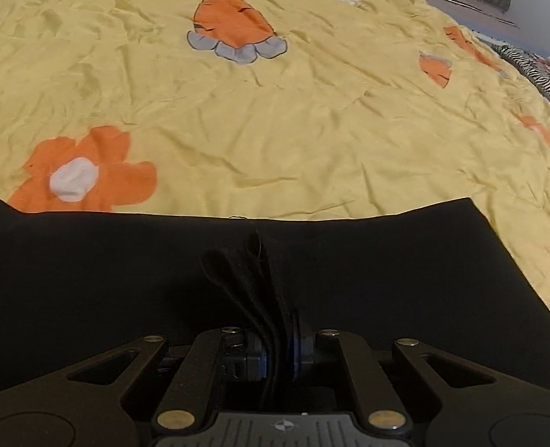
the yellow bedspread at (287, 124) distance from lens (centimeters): 25.9
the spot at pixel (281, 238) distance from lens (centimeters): 19.2
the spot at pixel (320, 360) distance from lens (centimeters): 10.4
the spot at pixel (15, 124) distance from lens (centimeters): 20.7
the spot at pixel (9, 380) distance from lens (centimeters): 11.6
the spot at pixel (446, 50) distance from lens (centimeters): 45.4
